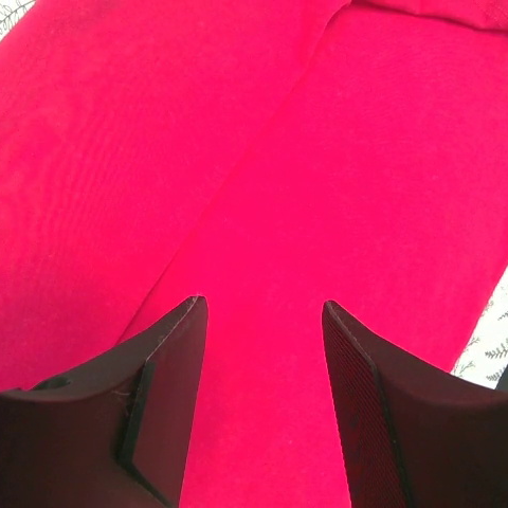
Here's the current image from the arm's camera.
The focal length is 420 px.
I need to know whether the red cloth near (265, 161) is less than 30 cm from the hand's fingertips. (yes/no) Yes
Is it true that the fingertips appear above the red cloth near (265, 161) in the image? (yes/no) No
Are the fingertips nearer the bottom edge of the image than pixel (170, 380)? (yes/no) No
